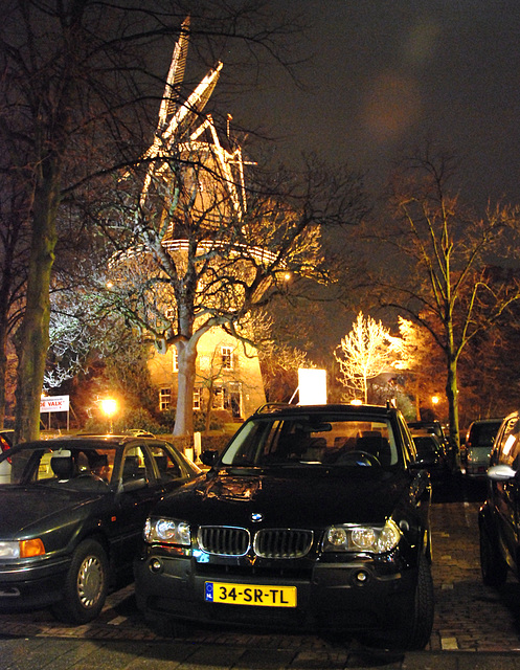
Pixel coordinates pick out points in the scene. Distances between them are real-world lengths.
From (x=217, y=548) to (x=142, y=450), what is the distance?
10.8ft

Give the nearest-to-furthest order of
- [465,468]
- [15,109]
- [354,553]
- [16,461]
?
[354,553]
[16,461]
[15,109]
[465,468]

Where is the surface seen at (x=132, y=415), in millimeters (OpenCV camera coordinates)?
(-6638, 4162, 37938)

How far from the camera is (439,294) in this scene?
3120cm

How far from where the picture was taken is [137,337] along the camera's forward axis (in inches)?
1314

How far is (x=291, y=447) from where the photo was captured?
293 inches

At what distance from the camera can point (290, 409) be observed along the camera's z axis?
24.7ft

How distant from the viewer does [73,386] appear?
53062 millimetres

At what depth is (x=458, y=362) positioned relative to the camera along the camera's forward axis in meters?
52.0

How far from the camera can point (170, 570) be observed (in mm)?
5266

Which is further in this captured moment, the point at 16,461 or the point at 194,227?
the point at 194,227

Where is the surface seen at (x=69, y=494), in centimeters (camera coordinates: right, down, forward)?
(-184, 154, 705)

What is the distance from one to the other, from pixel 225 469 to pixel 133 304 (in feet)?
70.3

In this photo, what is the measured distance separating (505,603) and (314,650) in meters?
2.47

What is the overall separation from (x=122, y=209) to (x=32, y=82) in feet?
27.1

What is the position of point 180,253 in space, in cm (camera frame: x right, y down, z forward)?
(-391, -398, 3584)

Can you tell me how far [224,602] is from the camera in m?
5.06

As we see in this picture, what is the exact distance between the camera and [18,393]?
1149cm

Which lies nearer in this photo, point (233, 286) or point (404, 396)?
point (233, 286)

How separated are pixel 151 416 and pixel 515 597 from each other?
3477cm

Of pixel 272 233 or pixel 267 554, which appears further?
pixel 272 233

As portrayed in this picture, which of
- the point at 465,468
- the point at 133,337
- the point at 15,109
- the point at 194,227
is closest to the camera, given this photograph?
the point at 15,109

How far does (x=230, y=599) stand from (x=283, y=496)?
0.85 metres
